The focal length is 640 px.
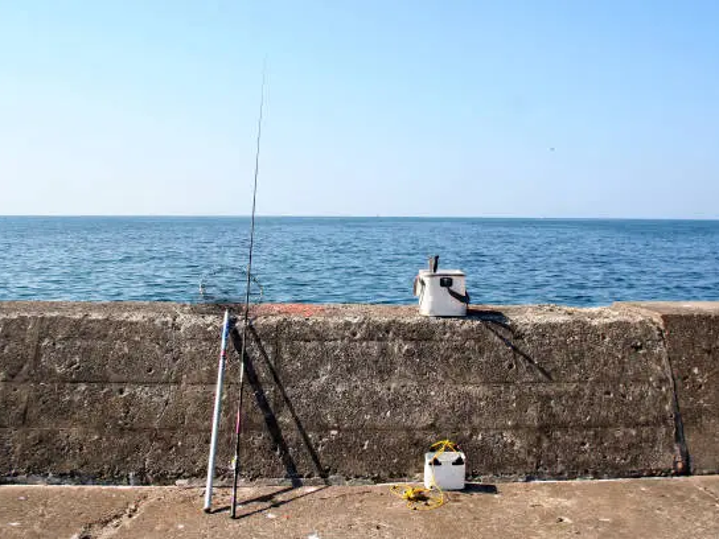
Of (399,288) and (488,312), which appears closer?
(488,312)

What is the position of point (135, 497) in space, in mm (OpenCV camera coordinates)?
(-1258, 1281, 3566)

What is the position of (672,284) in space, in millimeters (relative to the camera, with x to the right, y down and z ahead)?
(14818, 724, 30140)

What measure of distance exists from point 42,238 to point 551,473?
78.9 meters

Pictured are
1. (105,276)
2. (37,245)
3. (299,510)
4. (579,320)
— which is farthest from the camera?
(37,245)

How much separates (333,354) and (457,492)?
1.08 metres

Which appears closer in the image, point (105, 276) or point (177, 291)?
point (177, 291)

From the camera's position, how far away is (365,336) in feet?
13.0

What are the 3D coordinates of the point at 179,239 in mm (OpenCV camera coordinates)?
(-19720, -3243, 69398)

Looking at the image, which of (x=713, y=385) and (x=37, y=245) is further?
(x=37, y=245)

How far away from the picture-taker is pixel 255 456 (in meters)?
3.79

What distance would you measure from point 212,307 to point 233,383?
1.82ft

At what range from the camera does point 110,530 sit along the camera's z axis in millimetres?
3169

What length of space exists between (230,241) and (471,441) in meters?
67.3

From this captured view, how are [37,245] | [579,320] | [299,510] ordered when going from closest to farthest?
[299,510] → [579,320] → [37,245]

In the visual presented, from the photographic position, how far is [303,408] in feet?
12.6

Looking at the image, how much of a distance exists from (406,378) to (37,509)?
216cm

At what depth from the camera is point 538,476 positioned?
3.88 m

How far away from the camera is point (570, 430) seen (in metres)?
3.92

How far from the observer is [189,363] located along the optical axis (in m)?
3.87

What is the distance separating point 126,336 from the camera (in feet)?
12.8

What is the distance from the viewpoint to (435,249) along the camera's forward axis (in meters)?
55.8

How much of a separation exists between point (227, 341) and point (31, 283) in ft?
87.5
